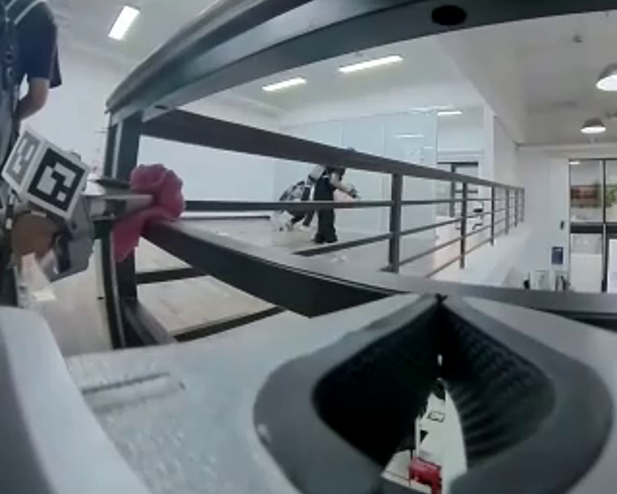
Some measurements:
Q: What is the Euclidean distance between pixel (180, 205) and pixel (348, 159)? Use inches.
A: 33.3
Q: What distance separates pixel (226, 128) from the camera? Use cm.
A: 81.8
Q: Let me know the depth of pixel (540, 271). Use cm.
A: 515.5
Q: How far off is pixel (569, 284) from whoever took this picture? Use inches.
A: 193.1
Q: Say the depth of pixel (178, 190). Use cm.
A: 46.4
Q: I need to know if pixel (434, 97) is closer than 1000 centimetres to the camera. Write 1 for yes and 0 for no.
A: 1
